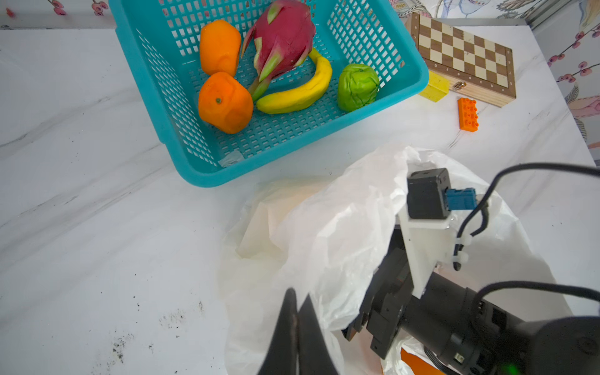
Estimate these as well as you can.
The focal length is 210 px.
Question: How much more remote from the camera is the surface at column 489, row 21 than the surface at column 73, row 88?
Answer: 230 mm

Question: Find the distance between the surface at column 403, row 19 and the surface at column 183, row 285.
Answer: 667 mm

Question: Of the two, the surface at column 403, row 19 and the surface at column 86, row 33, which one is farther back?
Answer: the surface at column 403, row 19

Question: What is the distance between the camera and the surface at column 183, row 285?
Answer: 280 mm

